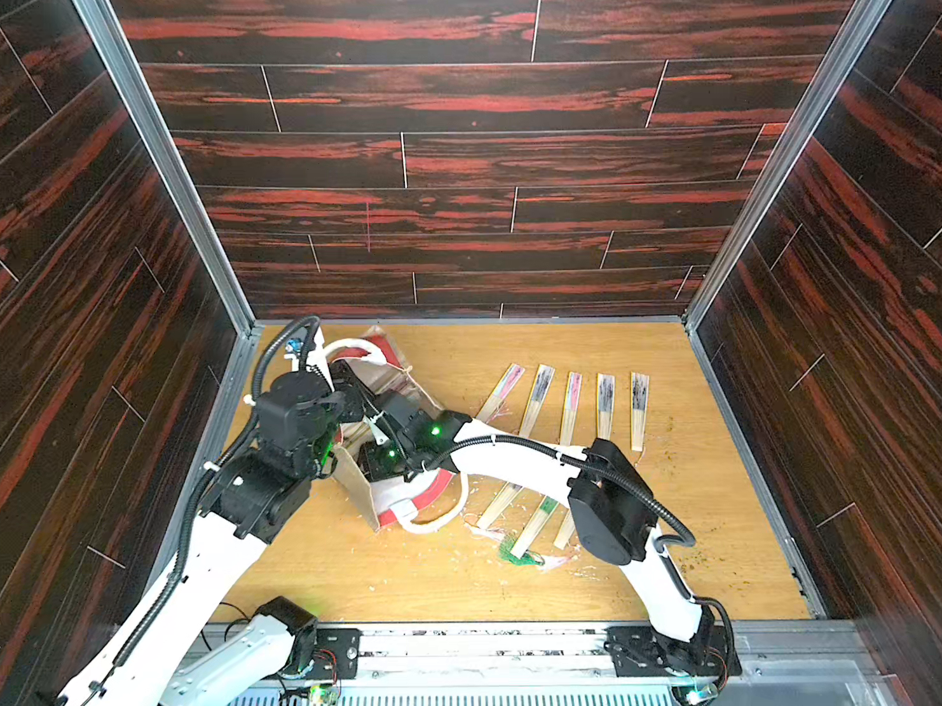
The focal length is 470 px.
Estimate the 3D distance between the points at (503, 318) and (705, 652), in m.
0.82
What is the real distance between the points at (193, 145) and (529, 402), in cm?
85.3
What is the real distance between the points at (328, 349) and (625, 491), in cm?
49.1
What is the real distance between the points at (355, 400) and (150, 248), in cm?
57.6
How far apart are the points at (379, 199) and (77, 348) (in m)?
0.59
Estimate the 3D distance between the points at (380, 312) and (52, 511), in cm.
78.0
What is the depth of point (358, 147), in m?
0.88
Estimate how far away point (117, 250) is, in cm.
78.7
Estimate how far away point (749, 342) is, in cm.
101.6
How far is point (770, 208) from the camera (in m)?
0.97
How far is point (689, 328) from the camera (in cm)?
125.1
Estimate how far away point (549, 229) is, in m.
1.03
